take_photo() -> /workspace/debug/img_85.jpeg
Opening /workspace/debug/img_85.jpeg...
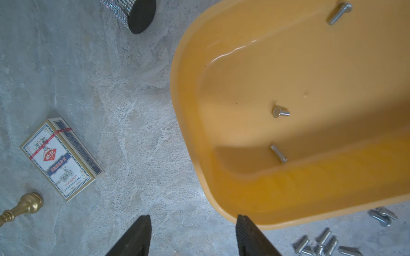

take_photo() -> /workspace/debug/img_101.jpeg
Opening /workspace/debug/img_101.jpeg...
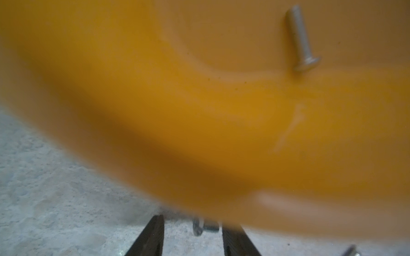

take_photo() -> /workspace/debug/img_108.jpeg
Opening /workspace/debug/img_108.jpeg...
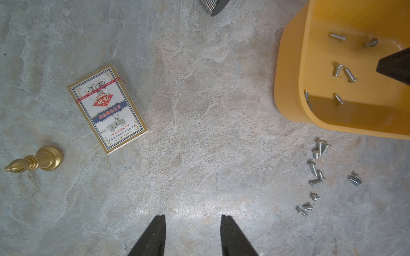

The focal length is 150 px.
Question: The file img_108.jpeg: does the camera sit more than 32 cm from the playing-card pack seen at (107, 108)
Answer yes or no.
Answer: no

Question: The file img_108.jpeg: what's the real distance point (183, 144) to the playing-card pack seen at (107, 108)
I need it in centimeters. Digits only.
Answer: 10.2

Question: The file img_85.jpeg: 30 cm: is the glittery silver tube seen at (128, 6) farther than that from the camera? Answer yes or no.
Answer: no

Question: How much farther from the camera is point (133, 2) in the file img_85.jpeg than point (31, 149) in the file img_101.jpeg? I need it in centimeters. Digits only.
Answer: 5.0

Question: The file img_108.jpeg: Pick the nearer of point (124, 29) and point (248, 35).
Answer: point (124, 29)

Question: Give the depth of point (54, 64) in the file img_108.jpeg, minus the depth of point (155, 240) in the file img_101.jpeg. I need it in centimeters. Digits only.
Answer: 10.8

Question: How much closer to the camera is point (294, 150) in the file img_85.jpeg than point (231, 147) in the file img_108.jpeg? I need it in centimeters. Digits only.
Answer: 5.2

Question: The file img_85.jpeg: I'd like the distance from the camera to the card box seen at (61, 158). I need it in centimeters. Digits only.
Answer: 17.6

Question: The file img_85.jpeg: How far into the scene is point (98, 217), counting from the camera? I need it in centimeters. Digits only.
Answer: 20.9

